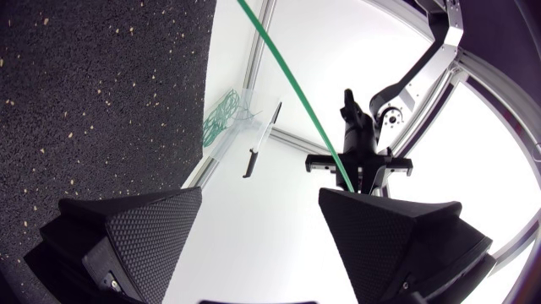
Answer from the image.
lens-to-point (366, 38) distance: 0.548 m
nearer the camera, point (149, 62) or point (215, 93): point (149, 62)
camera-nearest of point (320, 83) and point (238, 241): point (238, 241)
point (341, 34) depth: 0.573 m
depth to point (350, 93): 0.278 m
